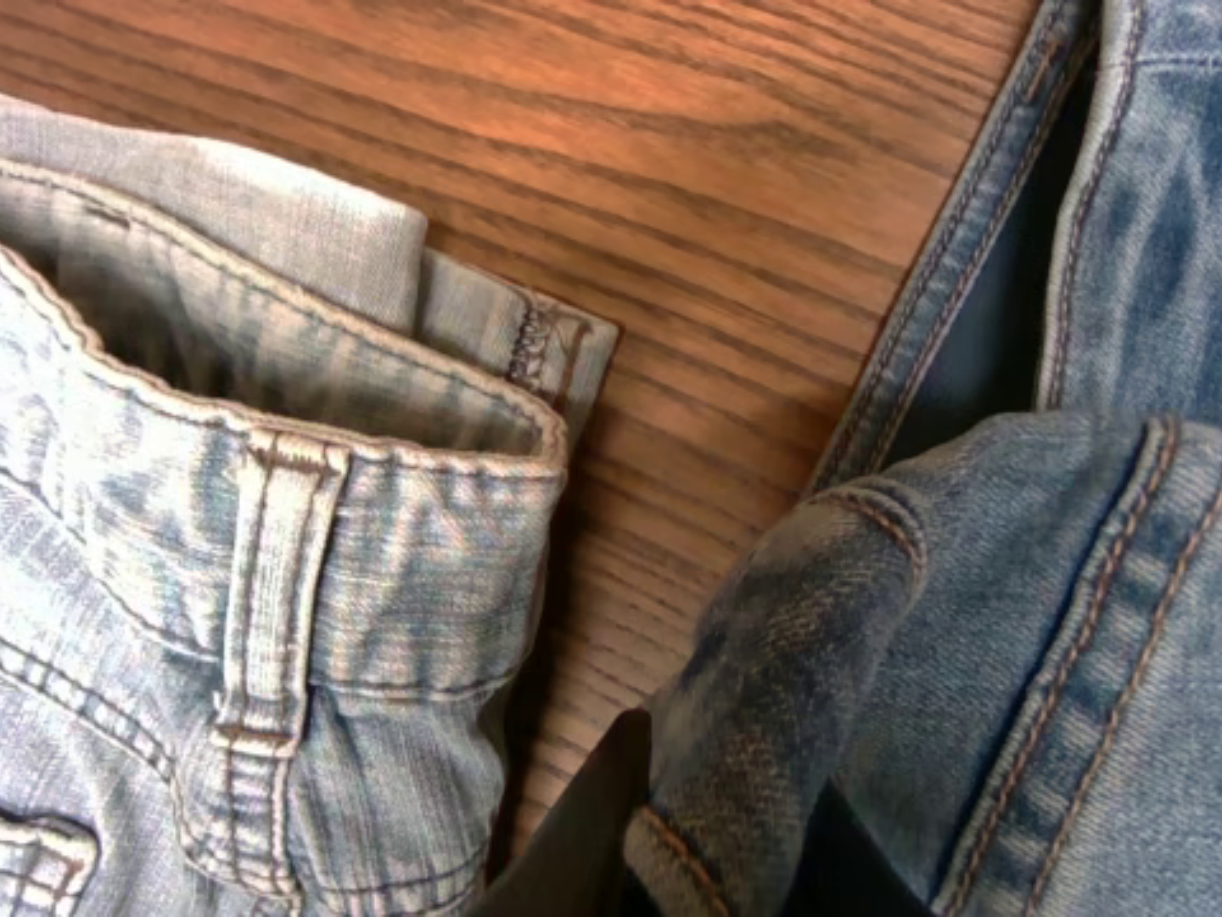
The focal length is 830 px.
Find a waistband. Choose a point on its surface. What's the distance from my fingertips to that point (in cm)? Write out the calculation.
Where the fingertips would meet: at (703, 753), depth ≈ 9.5 cm
Waistband: at (156, 462), depth ≈ 11.0 cm
Ahead = object depth − fingertip depth = 11.0 − 9.5 = 1.5 cm
Right of the fingertips ≈ -7.4 cm
Down from the fingertips ≈ -3.4 cm
Straight-line distance = √(ahead² + right² + down²) = √(1.5² + (-7.4)² + (-3.4)²) = 8.3 cm
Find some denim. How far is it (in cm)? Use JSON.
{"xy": [225, 505], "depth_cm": 11.2}
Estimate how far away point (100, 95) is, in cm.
17.6
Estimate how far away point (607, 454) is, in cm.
16.2
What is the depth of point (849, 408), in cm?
15.2
